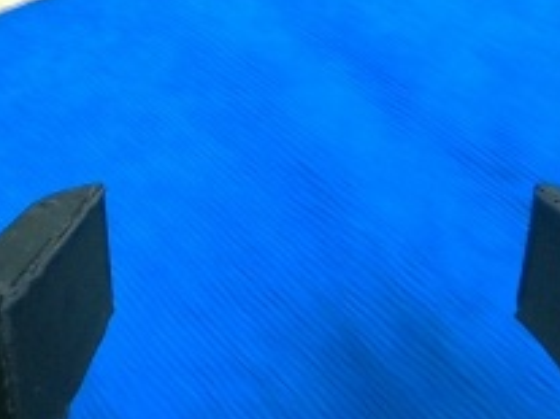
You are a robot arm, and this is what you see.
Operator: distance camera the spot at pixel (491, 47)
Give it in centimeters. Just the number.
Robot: 19
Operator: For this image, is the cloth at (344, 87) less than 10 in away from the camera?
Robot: Yep
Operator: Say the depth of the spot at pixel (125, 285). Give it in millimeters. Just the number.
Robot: 150
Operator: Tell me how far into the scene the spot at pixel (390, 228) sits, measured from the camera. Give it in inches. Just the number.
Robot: 6
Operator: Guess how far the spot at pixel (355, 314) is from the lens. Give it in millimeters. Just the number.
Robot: 145
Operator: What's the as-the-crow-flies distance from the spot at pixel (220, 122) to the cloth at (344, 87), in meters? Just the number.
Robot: 0.04
